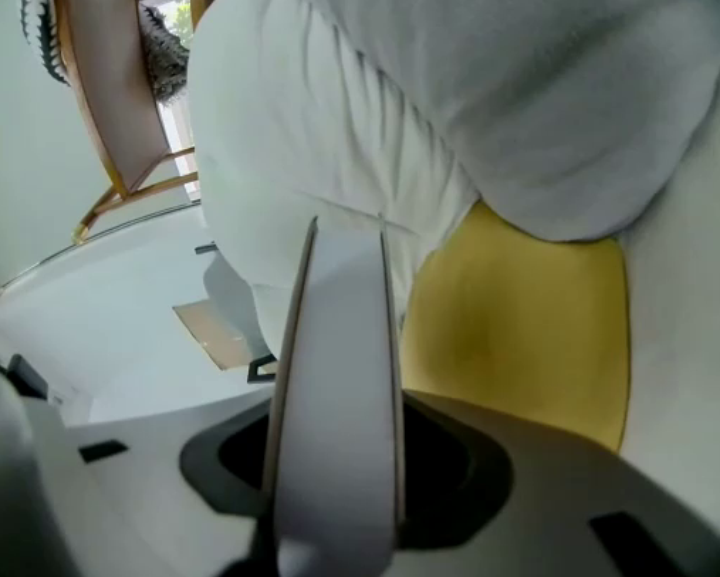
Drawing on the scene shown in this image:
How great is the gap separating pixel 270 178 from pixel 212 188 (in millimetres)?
116

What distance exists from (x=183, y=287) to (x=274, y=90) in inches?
37.96

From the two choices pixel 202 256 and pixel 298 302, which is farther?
pixel 202 256

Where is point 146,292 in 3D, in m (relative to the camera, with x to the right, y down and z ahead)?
(-0.948, 0.020, 0.703)

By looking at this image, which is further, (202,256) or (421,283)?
(202,256)

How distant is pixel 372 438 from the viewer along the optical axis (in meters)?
0.067

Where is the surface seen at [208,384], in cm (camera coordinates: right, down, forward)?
(-120.7, 78.1, 140.2)

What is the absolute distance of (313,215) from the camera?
0.845 feet

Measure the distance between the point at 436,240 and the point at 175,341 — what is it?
1.398 metres

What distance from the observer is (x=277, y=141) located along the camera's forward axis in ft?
0.574

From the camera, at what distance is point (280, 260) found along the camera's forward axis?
12.47 inches

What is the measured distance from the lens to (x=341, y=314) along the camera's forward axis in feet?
0.300

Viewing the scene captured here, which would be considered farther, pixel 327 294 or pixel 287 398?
pixel 327 294

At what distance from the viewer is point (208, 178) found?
9.63 inches

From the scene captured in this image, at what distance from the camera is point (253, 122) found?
162 millimetres

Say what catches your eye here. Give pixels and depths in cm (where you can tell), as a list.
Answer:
- book [331,391]: 7.4 cm
- yellow seat [523,327]

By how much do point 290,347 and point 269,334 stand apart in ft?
1.263

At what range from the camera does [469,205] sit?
20.0 cm
